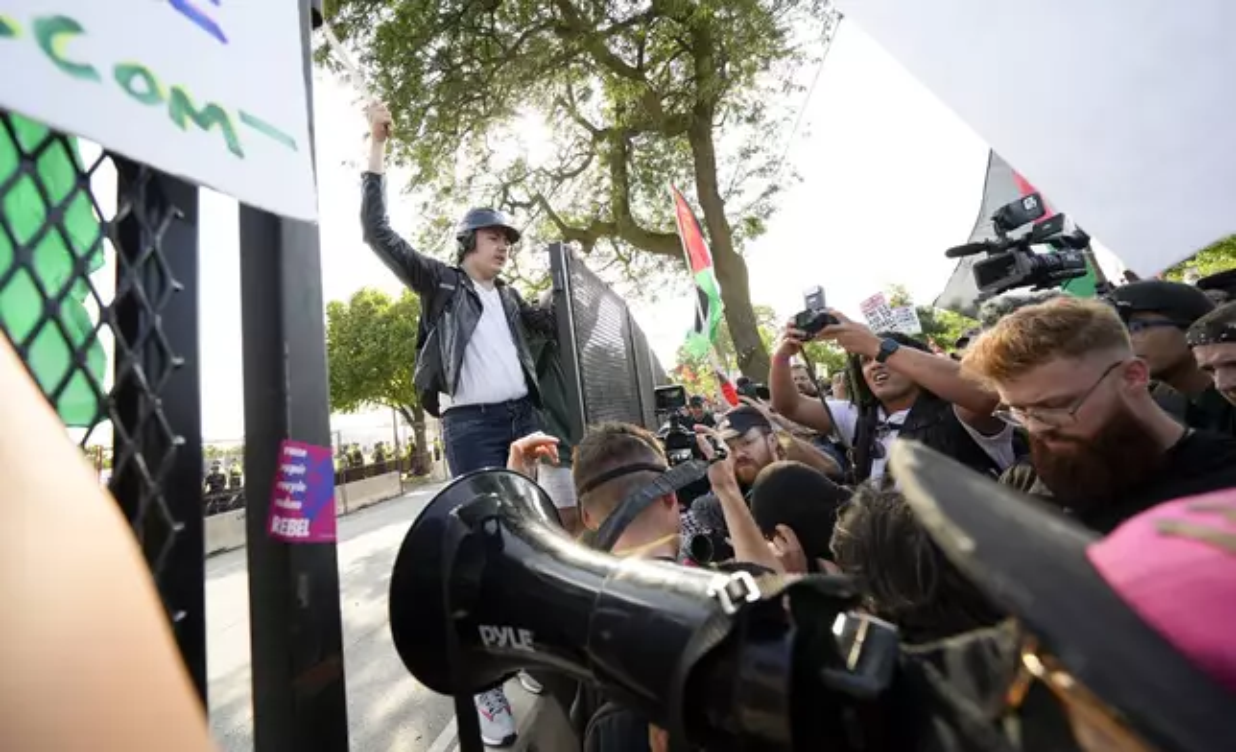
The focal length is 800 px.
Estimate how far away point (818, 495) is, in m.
1.684
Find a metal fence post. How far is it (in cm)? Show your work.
Position in the image: (160, 392)
Edge pixels: (141, 165), (202, 699)
Span in the image = √((202 - 141)² + (699 - 165)²) = 537 px
Real span ≈ 48.9 cm
Depth = focal length · real span / span in the image = 800 · 48.9 / 537 = 72.8 cm
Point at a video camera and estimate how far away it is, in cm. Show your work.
Position in the image: (1020, 250)
Edge pixels: (949, 258), (1089, 238)
Span in the image = √((1089 - 949)² + (258 - 238)²) = 141 px
Real span ≈ 36.2 cm
Depth = focal length · real span / span in the image = 800 · 36.2 / 141 = 205.4 cm
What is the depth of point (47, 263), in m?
0.686
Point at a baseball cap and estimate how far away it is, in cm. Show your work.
Position in the image: (1164, 300)
Edge pixels: (1110, 296), (1213, 305)
Span in the image = √((1213 - 1110)² + (305 - 296)²) = 103 px
Real span ≈ 24.5 cm
Depth = focal length · real span / span in the image = 800 · 24.5 / 103 = 190.3 cm
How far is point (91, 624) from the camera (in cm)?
43.8
